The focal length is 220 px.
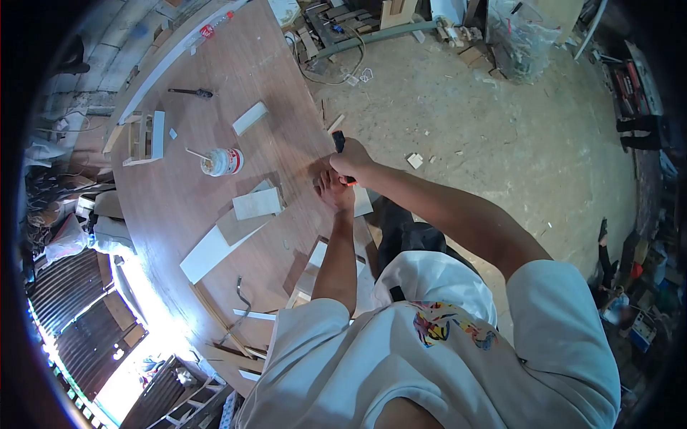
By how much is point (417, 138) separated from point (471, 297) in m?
1.088

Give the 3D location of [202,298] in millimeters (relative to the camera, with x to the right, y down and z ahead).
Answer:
(-675, 340, 757)

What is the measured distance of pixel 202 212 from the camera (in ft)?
2.193

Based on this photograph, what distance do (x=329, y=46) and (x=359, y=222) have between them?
1.247 m

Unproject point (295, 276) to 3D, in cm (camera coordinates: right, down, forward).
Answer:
(-19.3, 17.8, 68.2)

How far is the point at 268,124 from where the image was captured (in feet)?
1.872

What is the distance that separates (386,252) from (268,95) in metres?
0.568

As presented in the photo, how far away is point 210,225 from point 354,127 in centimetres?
97.9

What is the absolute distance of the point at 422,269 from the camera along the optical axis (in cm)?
47.2

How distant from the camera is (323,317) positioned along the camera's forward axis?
0.948ft

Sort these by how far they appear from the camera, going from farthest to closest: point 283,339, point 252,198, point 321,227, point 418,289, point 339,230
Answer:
point 321,227
point 252,198
point 339,230
point 418,289
point 283,339

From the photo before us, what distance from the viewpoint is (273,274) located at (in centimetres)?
69.9

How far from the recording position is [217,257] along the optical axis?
0.669 metres

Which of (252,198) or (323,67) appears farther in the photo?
(323,67)

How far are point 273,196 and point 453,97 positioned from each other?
127.4 centimetres

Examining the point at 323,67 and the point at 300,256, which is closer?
the point at 300,256

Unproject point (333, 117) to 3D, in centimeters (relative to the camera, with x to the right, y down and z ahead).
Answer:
(-13.9, -64.8, 125.1)

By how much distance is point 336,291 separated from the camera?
361 mm

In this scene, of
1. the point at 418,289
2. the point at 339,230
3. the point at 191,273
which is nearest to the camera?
the point at 418,289

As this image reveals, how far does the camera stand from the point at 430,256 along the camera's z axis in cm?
49.7

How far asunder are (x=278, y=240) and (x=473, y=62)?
162.7 cm

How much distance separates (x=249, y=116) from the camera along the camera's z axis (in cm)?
56.0
